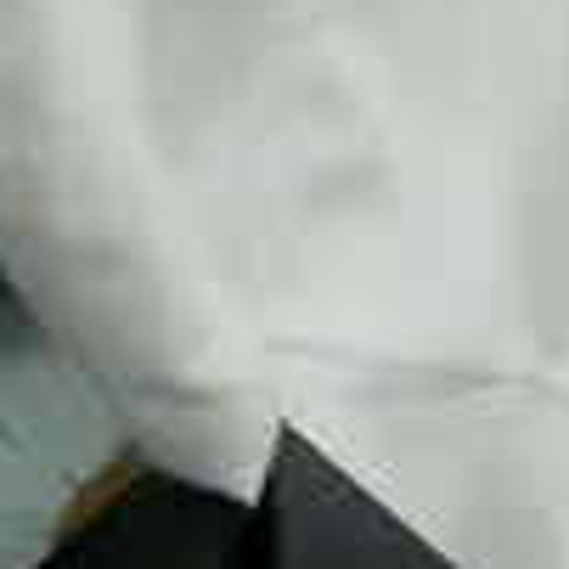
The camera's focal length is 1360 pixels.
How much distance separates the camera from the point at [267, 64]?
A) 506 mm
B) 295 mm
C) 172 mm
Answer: C) 172 mm
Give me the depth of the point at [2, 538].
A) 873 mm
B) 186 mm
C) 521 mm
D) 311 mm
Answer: B) 186 mm
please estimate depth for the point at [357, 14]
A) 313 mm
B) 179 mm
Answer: B) 179 mm
